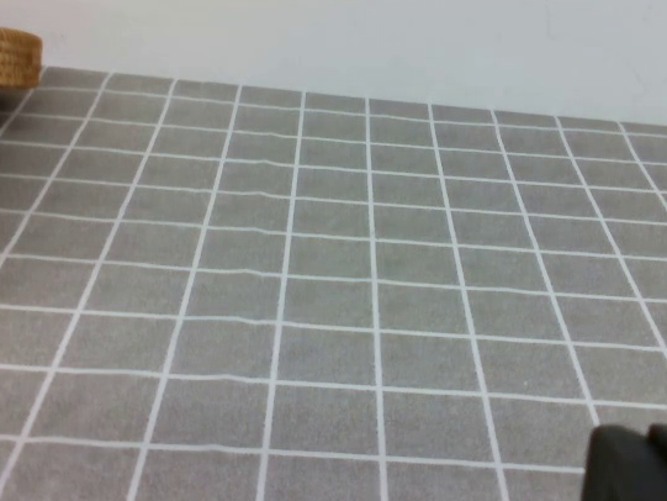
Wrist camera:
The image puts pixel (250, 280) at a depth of 43.6 cm.
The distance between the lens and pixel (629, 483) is 9.4 cm.
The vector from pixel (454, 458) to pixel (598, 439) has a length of 25.4 cm.
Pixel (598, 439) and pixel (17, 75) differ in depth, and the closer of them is pixel (598, 439).
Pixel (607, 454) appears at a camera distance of 10.5 cm.
